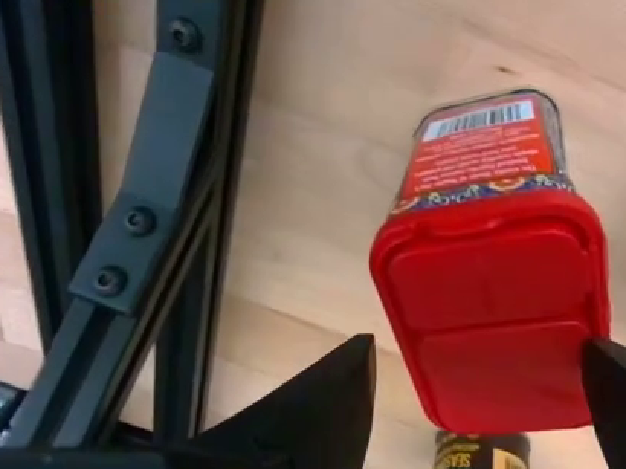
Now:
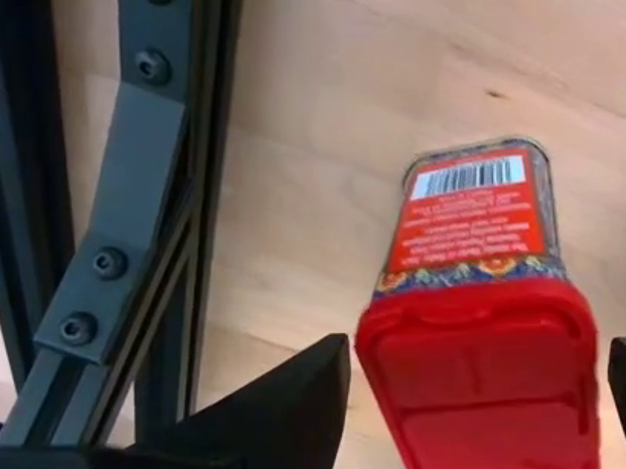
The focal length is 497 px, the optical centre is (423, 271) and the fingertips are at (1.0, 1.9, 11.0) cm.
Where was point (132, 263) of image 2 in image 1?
[160, 222]
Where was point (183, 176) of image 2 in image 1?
[210, 141]
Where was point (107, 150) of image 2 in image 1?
[139, 121]
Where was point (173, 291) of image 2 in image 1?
[195, 256]
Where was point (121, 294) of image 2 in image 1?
[150, 250]
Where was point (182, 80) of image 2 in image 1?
[212, 48]
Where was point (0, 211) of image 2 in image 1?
[37, 177]
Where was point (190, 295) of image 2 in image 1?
[210, 263]
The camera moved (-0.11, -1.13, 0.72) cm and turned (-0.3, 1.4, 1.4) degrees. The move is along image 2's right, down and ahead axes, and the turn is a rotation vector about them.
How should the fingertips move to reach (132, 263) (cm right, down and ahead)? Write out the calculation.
In image 1: (160, 222)
Lens distortion: small
Without the rotation = (160, 222) rotated by (0.3, -1.4, -1.4) degrees = (143, 225)
Shift in y = 225 − 263 = -38 px
Pixels from centre = 225 − 271 = -46 px
Depth = (focal length × move down − pixels from centre × move ahead) ÷ shift = (497 × (-1.13) − (-46) × 0.72) ÷ (-38) = (-561.61 − (-33.12)) ÷ (-38) = -528.49 ÷ (-38) = 13.9 cm
Right of the camera = (x − centre x) × depth ÷ focal length = (132 − 423) × 13.9 ÷ 497 = -8.1 cm
Down from the camera = (y − centre y) × depth ÷ focal length = (263 − 271) × 13.9 ÷ 497 = -0.2 cm
From the fingertips = (right, down, depth) − fingertips = (-8.1, -0.2, 13.9) − (1.0, 1.9, 11.0) = (-9.1, -2.1, 2.9) cm
Is that point where the fingertips would close? no
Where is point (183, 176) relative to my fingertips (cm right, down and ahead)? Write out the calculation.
In image 1: (210, 141)
Lens distortion: small
Without the rotation = (210, 141) rotated by (0.3, -1.4, -1.4) degrees = (192, 142)
Shift in y = 142 − 176 = -34 px
Pixels from centre = 142 − 271 = -129 px
Depth = (focal length × move down − pixels from centre × move ahead) ÷ shift = (497 × (-1.13) − (-129) × 0.72) ÷ (-34) = (-561.61 − (-92.88)) ÷ (-34) = -468.73 ÷ (-34) = 13.8 cm
Right of the camera = (x − centre x) × depth ÷ focal length = (183 − 423) × 13.8 ÷ 497 = -6.7 cm
Down from the camera = (y − centre y) × depth ÷ focal length = (176 − 271) × 13.8 ÷ 497 = -2.6 cm
From the fingertips = (right, down, depth) − fingertips = (-6.7, -2.6, 13.8) − (1.0, 1.9, 11.0) = (-7.7, -4.5, 2.8) cm
Is that point where the fingertips would close? no
